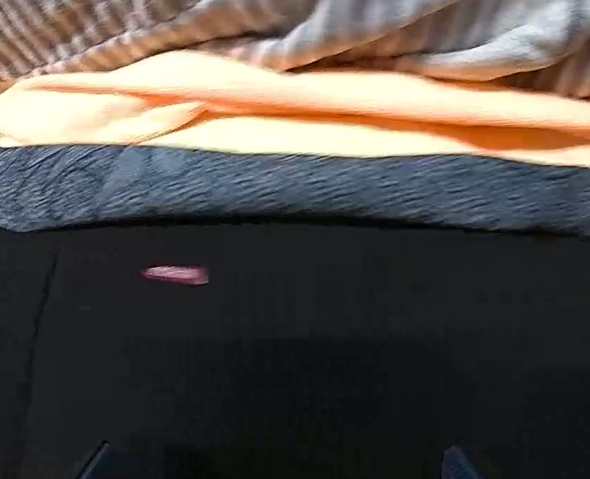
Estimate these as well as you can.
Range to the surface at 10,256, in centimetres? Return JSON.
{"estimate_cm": 17.2}
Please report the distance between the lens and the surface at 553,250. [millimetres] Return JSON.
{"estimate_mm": 154}
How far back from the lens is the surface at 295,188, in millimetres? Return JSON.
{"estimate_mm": 174}
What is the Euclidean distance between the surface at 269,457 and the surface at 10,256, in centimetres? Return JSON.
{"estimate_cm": 14.9}
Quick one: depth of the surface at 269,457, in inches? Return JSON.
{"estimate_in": 5.0}
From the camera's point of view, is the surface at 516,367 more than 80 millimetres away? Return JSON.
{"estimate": true}
